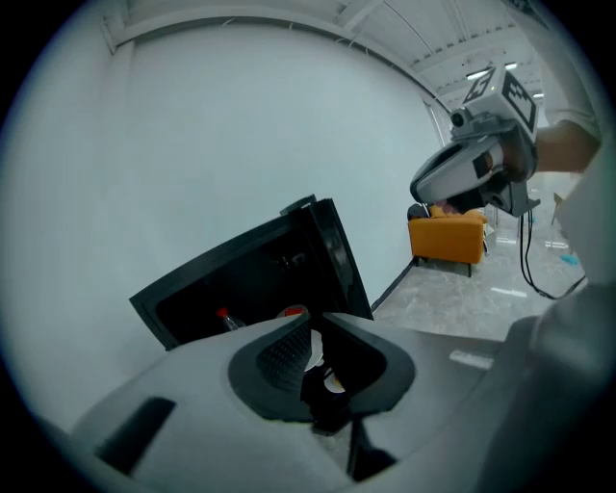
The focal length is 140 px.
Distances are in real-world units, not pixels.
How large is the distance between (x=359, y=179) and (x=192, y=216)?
32.88 inches

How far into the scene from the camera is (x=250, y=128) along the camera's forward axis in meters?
0.485

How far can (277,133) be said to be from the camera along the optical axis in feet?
1.765

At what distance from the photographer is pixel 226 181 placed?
479 millimetres

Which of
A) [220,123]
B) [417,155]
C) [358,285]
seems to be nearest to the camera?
[358,285]

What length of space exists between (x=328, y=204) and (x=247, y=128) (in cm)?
56.7

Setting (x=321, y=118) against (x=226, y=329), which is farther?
(x=321, y=118)

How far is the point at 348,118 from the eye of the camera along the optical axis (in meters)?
0.699

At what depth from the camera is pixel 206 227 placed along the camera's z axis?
460mm

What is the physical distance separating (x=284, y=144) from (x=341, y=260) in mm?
585

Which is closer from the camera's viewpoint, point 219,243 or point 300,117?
point 219,243

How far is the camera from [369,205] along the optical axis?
2.733 ft

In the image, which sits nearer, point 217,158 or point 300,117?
point 217,158

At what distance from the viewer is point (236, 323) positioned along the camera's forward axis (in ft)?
1.032

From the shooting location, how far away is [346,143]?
0.707 m

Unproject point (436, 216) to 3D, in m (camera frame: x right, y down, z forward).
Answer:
(1.016, -0.232, 0.938)

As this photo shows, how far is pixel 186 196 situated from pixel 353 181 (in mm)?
790

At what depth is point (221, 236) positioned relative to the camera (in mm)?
490

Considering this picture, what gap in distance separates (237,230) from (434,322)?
1.209m

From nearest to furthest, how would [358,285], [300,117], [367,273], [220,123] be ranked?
[358,285]
[220,123]
[300,117]
[367,273]

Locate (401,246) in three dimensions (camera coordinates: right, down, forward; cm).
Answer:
(75.4, 0.8, 107.5)

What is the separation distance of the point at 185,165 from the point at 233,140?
8.22 inches

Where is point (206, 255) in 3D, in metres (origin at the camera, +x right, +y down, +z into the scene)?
(-0.146, 0.015, 0.180)
